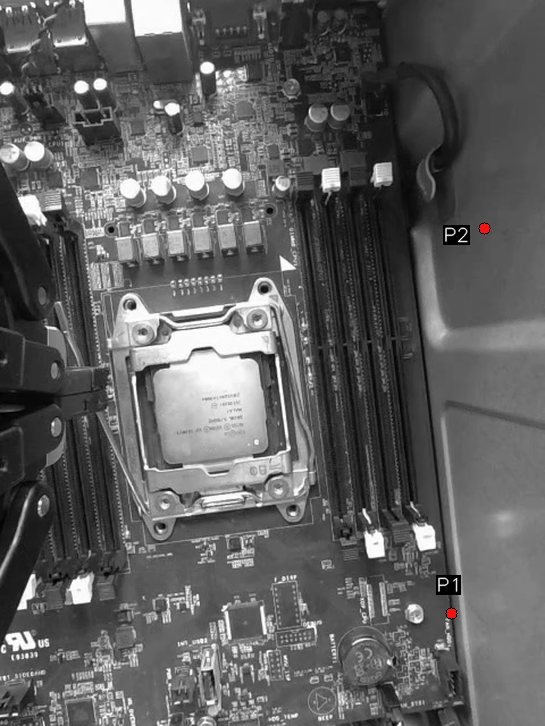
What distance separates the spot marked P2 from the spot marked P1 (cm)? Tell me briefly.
Around 16.1 cm, point to point.
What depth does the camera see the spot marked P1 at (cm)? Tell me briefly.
19.4 cm, roughly.
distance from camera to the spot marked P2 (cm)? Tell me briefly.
Somewhere near 14.3 cm.
